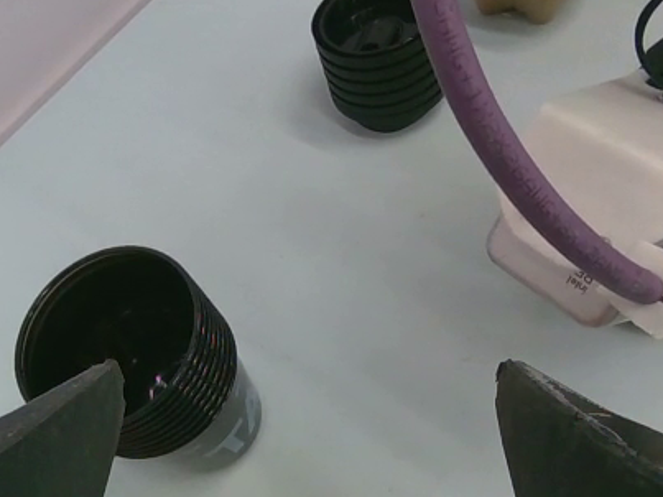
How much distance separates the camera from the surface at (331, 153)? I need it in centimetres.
49.1 cm
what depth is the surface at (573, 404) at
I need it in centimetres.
11.5 cm
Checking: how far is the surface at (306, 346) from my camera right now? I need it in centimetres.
41.0 cm
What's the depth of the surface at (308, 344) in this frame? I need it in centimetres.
41.0 cm
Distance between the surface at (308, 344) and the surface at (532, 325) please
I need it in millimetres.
139 mm
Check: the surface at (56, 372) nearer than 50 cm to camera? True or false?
True
